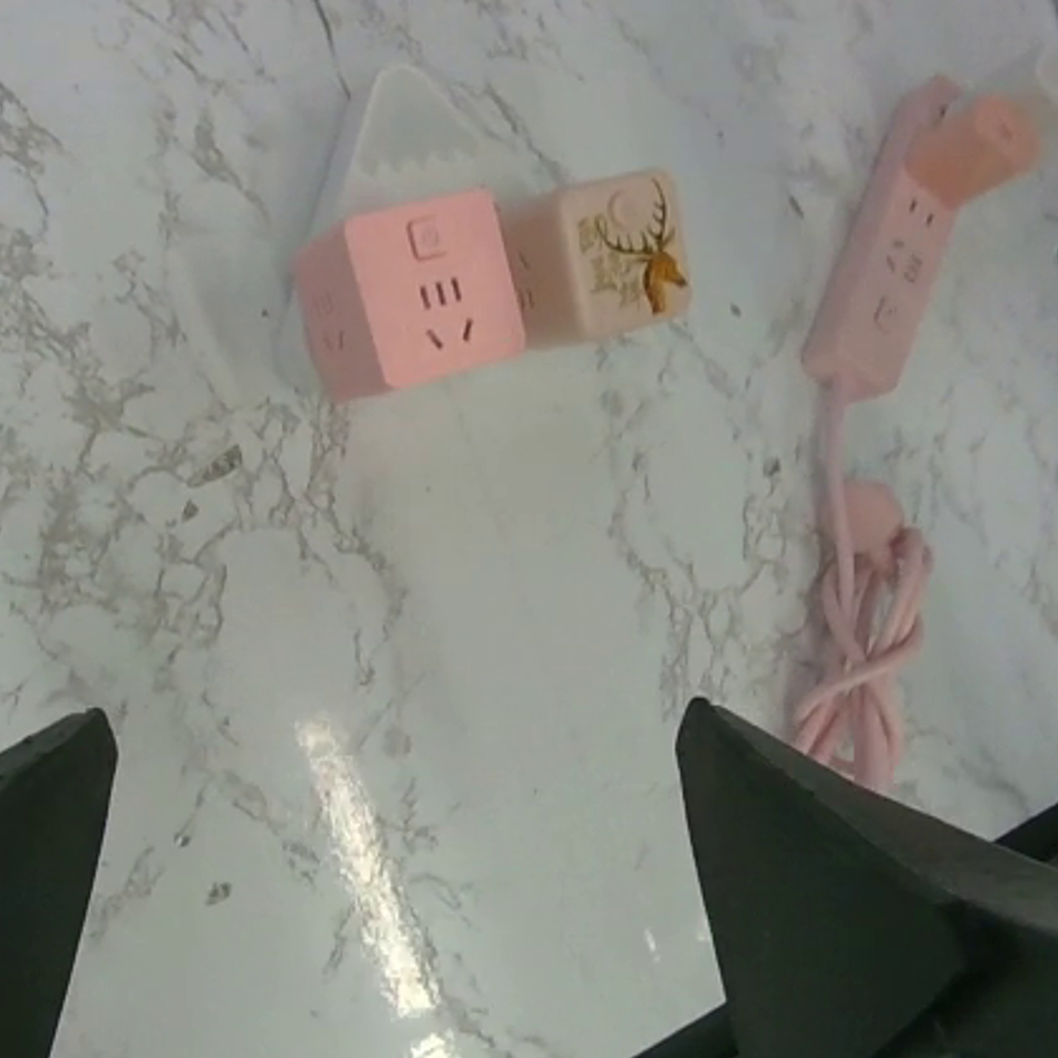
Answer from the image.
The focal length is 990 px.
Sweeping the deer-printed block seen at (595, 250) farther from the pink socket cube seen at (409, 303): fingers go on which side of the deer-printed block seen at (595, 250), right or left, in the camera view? left
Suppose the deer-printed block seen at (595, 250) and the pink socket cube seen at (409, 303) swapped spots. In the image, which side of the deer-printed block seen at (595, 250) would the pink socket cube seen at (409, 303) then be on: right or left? right
